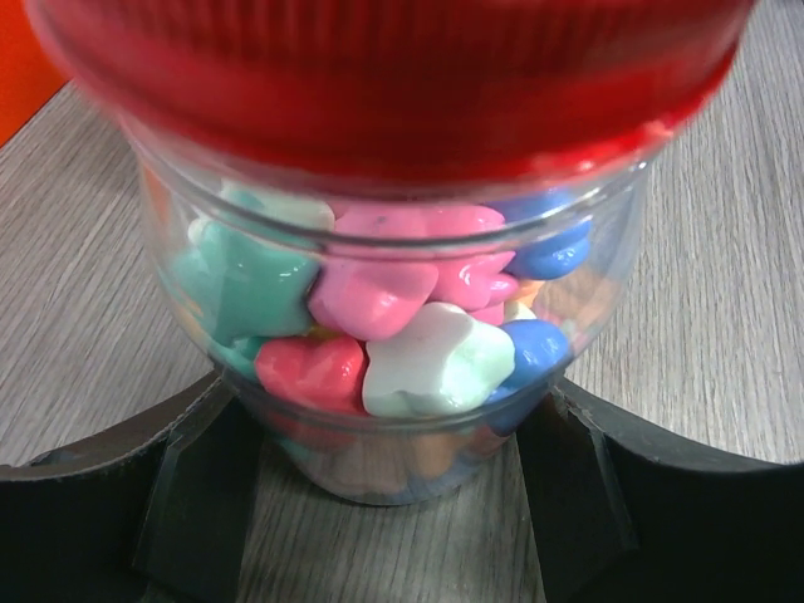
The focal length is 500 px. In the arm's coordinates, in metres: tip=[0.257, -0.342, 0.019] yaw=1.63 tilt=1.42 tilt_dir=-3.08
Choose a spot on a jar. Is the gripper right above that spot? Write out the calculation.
Jar: at (392, 325)
Spot straight below the gripper: (392, 374)
Gap right in the image ≈ 0.001 m
Gap up in the image ≈ -0.026 m, after correcting for the viewing angle (in raw pixels, the point is above the landing spot)
Image right, in the arm's axes = (cos(yaw), sin(yaw)) = (cos(1.63), sin(1.63)) = (-0.059, 0.998)
Image up, in the arm's axes = (-sin(yaw), cos(yaw)) = (-0.998, -0.059)
Move = gap right * image right + gap up * image up = 0.001 * (-0.059, 0.998) + (-0.026) * (-0.998, -0.059) = (0.026, 0.003) m
Goal = tip + move = (0.257, -0.342) + (0.026, 0.003) = (0.283, -0.339) m
Length of the move = sqrt(0.026^2 + 0.003^2) = 0.026 m
Lined up (within 0.02 m)? 0.026 >= 0.02, so no
